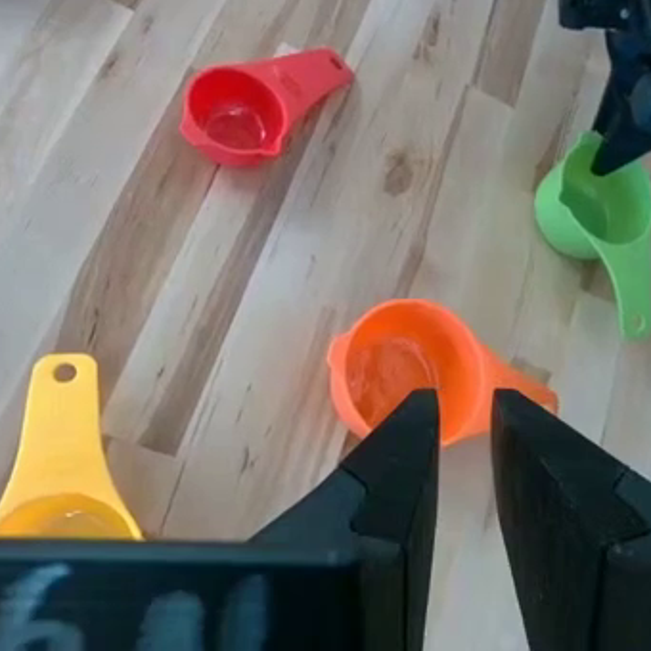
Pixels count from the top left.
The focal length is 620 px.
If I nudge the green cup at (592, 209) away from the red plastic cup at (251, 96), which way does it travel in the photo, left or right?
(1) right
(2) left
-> 1
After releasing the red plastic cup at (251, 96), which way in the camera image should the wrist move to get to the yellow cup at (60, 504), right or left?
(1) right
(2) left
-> 2
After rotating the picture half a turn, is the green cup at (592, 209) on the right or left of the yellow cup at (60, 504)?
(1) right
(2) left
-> 2
